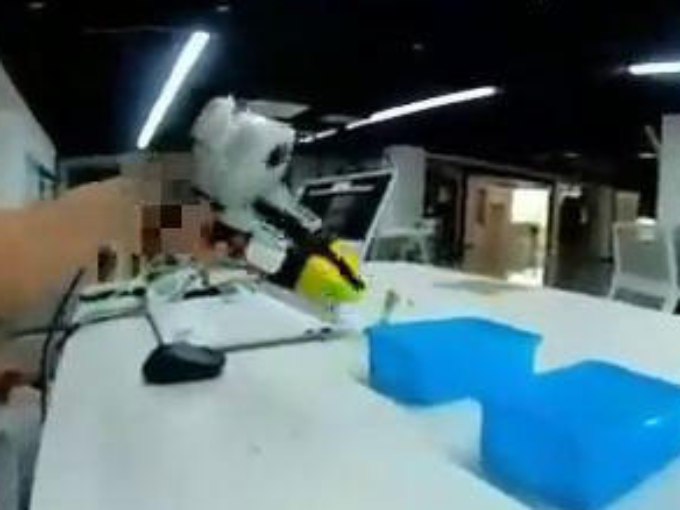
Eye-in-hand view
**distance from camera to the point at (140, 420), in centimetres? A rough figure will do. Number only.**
41

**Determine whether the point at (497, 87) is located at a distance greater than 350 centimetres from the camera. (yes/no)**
Yes.

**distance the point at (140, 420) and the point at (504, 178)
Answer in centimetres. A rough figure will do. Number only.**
453

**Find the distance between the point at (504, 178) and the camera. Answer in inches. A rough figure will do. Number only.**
177

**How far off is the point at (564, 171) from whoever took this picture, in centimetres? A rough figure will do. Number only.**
433

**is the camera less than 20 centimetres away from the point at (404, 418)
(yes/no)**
No.

